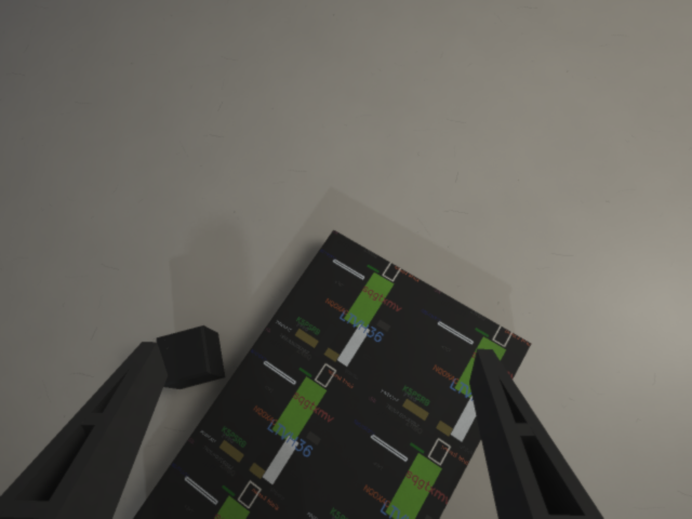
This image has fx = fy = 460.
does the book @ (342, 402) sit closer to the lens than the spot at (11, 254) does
yes
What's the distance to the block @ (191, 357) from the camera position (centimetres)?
24 centimetres
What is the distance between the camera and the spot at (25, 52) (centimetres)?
35 centimetres
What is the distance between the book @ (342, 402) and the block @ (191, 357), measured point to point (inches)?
3 inches
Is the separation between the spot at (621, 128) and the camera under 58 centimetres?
yes
